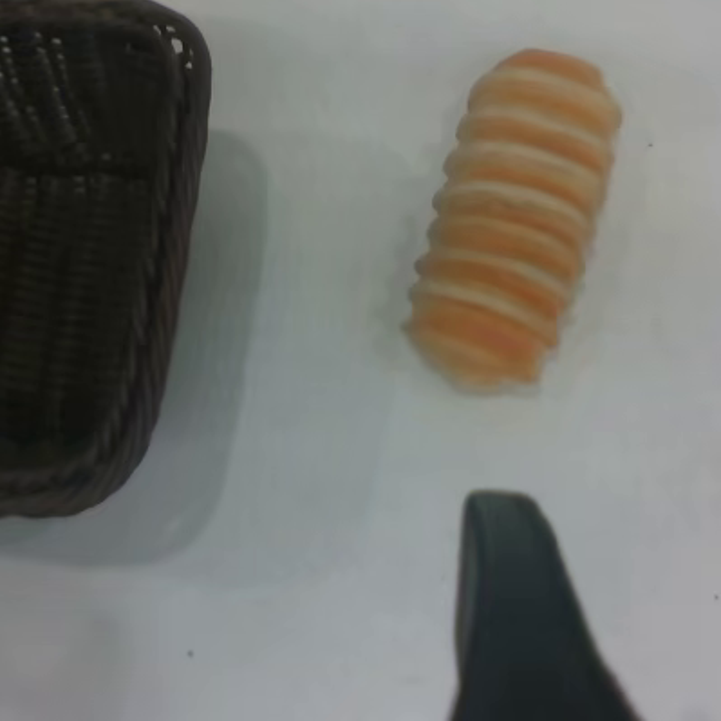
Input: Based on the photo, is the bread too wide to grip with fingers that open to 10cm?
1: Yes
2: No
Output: 2: No
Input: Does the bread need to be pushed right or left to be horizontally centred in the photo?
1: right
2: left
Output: 2: left
